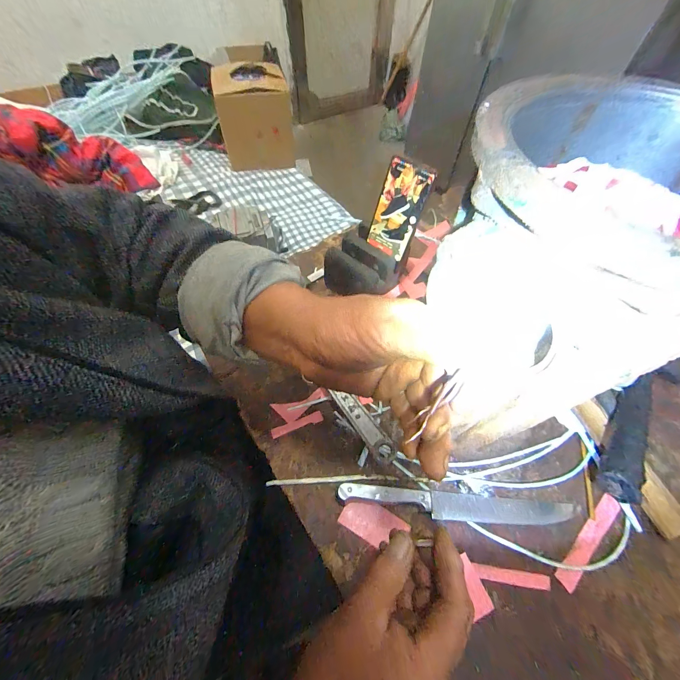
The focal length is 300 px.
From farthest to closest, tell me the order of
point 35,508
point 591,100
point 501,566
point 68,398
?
point 501,566, point 591,100, point 68,398, point 35,508

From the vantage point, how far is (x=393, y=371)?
0.23 metres

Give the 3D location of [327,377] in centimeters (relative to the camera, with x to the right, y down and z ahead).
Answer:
(-1.0, 3.0, 23.1)

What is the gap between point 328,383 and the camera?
0.783 feet

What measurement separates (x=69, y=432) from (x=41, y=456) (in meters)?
0.02

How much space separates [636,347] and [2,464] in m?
0.36

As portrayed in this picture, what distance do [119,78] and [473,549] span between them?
6.053ft

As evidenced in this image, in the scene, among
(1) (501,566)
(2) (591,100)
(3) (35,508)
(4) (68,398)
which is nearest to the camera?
(3) (35,508)

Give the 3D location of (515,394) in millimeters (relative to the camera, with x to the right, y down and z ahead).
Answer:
(146, 46, 247)

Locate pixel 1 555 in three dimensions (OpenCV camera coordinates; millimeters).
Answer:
(-174, 111, 152)

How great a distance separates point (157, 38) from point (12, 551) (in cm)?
251.9

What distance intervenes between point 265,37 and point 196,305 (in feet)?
8.11

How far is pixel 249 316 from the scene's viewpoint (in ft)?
0.79

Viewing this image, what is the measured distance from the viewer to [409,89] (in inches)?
82.58

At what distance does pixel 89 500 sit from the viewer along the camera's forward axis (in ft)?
0.64

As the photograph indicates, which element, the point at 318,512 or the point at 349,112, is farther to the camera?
the point at 349,112

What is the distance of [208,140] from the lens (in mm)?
1170

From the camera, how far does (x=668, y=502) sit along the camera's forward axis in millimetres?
358

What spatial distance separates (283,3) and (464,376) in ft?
8.38

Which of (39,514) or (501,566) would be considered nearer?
(39,514)

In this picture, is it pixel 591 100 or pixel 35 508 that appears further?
pixel 591 100

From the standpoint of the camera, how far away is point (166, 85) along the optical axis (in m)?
1.15

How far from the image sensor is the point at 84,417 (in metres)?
0.21
